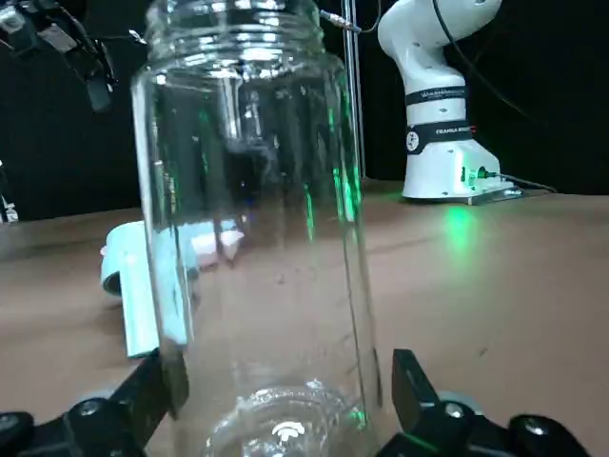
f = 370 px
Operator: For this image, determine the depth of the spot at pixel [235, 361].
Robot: ~11.1 centimetres.
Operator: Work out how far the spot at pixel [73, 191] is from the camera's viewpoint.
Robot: ~110.8 centimetres.
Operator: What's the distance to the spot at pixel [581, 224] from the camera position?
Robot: ~46.6 centimetres.
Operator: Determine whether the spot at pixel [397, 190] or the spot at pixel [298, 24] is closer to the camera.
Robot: The spot at pixel [298, 24].
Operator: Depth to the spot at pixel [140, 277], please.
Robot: ~26.6 centimetres.
